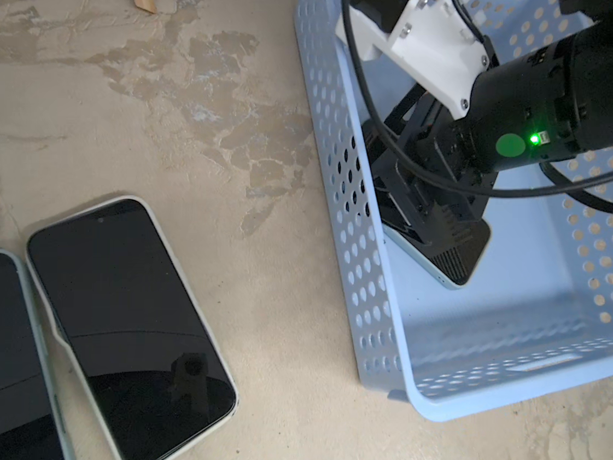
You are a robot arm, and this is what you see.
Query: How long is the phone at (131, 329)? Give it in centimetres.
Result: Around 14.6 cm long.
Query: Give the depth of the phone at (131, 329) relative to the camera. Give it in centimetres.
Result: Roughly 21.7 cm.
